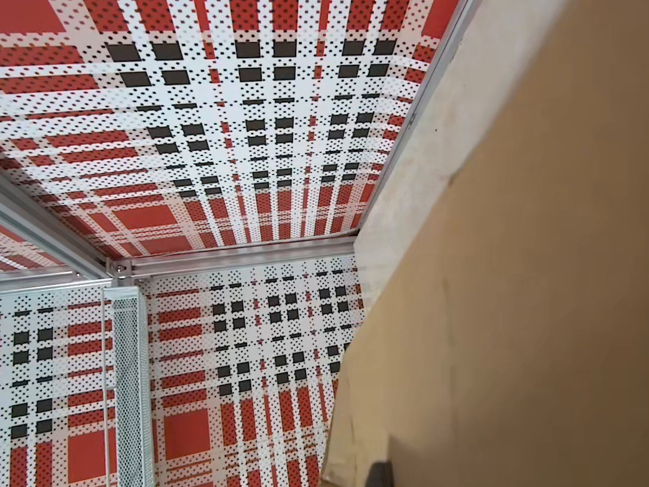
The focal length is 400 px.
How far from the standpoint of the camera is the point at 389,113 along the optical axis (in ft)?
1.689

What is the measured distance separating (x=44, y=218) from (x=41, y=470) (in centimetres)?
40.2

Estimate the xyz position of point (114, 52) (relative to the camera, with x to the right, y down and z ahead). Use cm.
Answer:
(-17.3, -15.1, 37.9)

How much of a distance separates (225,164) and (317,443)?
0.496 metres

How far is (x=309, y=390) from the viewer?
77.3 centimetres

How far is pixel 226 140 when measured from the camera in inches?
20.44

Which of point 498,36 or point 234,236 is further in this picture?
point 234,236

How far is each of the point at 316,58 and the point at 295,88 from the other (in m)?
0.045

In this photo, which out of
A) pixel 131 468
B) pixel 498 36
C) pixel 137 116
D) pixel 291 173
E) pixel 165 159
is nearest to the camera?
pixel 498 36

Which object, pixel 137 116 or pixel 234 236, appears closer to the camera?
pixel 137 116

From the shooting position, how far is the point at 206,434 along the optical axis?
737 mm

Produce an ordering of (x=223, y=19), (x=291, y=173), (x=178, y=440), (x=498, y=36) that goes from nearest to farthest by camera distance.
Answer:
(x=498, y=36) < (x=223, y=19) < (x=291, y=173) < (x=178, y=440)

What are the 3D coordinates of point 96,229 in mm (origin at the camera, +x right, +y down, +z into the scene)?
(-331, -17, 659)

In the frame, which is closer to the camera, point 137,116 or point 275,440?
point 137,116

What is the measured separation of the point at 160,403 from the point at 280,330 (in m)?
0.233

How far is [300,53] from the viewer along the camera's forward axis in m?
0.410

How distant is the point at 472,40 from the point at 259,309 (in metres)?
0.624

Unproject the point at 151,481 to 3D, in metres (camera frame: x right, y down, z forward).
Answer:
(-0.266, 0.353, 0.668)

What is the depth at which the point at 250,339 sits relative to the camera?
793 millimetres

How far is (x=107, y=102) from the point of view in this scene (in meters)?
0.432

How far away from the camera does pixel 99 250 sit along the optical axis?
2.399 feet

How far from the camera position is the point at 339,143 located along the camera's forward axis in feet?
1.840

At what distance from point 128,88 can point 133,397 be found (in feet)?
1.617
